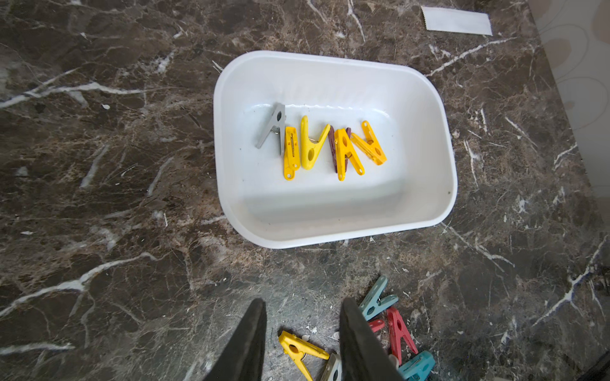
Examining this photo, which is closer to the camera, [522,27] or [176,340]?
[176,340]

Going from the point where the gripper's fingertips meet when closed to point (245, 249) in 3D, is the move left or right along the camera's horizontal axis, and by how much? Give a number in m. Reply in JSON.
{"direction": "left", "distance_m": 0.060}

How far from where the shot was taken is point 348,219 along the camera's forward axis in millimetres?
255

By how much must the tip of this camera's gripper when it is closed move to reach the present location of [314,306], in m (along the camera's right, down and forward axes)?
(0.013, 0.070, 0.140)

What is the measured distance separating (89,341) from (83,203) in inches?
4.35

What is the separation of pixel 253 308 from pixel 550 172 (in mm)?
556

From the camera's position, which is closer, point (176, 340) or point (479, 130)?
point (176, 340)

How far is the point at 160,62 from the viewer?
0.743 feet

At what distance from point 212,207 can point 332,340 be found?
0.189m

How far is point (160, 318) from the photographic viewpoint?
7.72 inches

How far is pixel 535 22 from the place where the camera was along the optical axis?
434 mm

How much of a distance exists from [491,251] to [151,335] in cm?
43.9

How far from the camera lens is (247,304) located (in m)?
0.218

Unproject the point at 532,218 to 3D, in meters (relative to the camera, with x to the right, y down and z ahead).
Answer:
(0.381, 0.043, 0.351)

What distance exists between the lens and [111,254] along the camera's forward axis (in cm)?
19.3

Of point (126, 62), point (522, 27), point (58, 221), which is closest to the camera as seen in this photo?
point (58, 221)

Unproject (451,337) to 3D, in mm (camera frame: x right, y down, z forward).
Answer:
(196, 180, 279)

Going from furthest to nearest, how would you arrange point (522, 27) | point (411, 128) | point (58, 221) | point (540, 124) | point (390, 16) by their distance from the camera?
point (522, 27) > point (540, 124) > point (390, 16) > point (411, 128) > point (58, 221)

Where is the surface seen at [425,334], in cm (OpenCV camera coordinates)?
(15.7, 17.1, 26.9)

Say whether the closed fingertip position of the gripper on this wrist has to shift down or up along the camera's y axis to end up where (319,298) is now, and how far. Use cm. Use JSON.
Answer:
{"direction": "down", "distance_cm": 6.3}

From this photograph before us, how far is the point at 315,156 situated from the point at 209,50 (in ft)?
0.541

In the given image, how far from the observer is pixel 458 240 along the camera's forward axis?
303 mm

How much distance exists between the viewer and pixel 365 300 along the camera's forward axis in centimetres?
24.9

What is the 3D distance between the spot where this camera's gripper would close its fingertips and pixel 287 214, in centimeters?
14.6

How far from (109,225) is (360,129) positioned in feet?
0.941

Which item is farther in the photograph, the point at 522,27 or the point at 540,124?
the point at 522,27

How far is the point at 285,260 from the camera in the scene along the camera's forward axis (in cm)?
23.4
